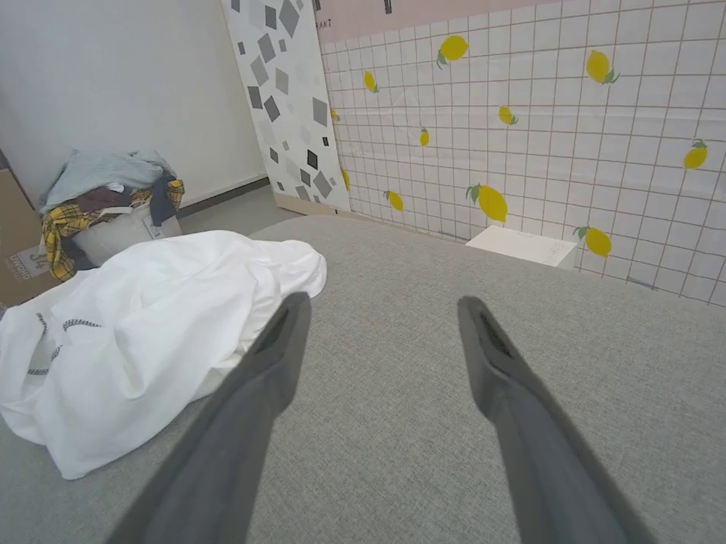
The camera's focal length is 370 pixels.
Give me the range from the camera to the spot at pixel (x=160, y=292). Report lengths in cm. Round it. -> 35 cm.
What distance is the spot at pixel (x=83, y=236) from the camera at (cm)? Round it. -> 134 cm.
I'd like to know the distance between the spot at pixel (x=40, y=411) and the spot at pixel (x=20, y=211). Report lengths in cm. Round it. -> 142 cm.
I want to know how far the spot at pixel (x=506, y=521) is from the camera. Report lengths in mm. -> 187 mm.
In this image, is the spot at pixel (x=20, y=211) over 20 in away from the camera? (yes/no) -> Yes.
